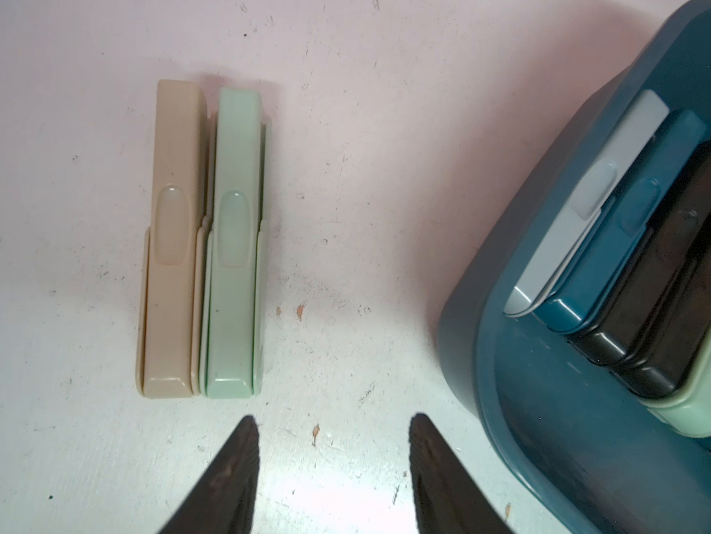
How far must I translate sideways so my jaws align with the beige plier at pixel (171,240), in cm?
left by 7.2cm
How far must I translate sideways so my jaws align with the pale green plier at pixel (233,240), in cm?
left by 4.4cm
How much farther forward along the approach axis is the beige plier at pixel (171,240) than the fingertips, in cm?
7.3cm
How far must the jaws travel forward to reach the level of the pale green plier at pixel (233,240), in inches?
3.0in
